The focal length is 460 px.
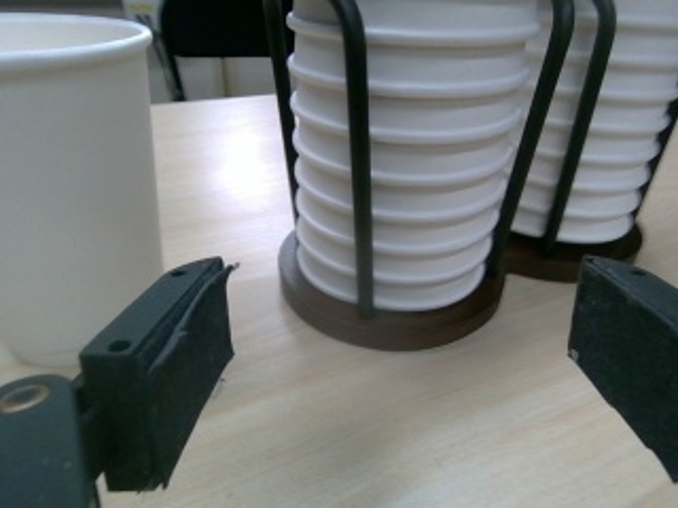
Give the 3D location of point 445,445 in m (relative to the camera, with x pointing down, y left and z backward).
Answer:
(0.063, -0.035, -0.150)

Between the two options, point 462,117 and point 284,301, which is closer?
point 462,117

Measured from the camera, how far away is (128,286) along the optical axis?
172mm

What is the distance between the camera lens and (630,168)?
0.681ft

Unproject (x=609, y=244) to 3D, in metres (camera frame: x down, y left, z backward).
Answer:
(-0.005, -0.138, -0.230)

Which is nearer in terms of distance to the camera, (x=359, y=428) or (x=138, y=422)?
(x=138, y=422)

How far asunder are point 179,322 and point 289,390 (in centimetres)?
10.1

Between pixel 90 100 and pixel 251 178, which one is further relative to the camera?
pixel 251 178

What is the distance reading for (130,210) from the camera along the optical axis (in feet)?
0.52

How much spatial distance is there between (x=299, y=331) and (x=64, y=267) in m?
0.09

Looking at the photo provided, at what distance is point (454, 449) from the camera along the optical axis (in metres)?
0.15

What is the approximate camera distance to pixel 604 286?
8.4 centimetres

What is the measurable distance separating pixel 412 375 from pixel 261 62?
152.4cm

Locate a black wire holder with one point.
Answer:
[359,191]

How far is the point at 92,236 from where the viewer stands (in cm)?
15.2

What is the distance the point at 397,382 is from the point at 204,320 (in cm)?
10.7

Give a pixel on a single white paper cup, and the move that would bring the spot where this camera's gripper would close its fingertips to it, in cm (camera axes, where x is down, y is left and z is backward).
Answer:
(32,180), offset (-2.8, 10.1, -2.0)

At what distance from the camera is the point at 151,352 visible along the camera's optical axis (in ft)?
0.22

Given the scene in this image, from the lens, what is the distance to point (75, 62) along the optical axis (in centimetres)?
12.2
